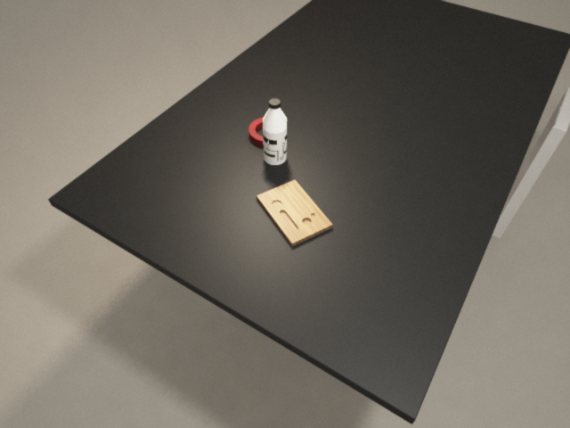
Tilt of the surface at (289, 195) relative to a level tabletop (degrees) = 0
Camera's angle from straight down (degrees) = 40
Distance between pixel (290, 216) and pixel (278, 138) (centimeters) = 23
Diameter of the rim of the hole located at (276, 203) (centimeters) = 3
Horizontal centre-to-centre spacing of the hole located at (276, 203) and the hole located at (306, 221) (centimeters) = 10
